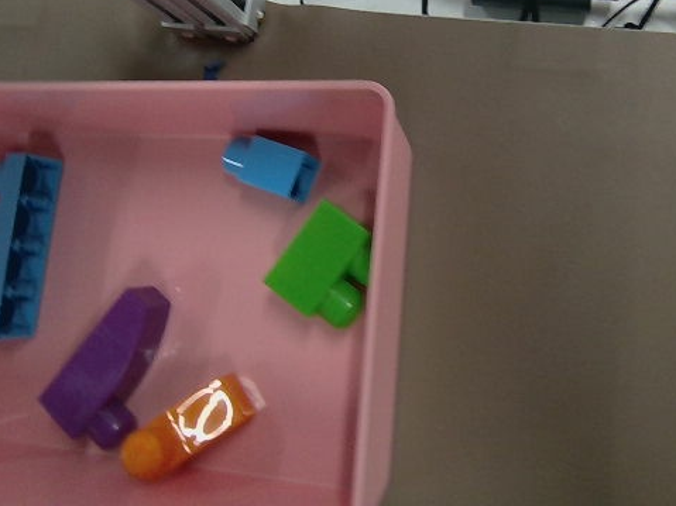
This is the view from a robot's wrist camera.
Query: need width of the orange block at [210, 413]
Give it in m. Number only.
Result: 0.032
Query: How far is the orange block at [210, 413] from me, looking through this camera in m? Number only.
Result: 0.401
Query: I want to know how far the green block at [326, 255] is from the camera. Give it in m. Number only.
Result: 0.397
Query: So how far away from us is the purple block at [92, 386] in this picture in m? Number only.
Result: 0.413
